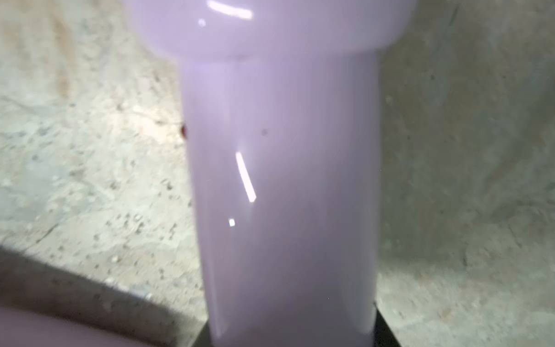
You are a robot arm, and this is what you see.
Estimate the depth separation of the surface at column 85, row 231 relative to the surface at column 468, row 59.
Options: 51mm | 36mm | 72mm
36mm
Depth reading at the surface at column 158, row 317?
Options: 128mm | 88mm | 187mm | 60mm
128mm
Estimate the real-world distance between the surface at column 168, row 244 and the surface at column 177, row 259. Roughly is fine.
6mm
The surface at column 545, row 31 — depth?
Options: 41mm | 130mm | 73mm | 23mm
73mm
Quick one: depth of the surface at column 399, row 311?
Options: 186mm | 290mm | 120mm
120mm
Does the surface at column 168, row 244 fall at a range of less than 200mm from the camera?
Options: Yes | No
Yes
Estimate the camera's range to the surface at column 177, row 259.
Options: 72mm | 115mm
115mm
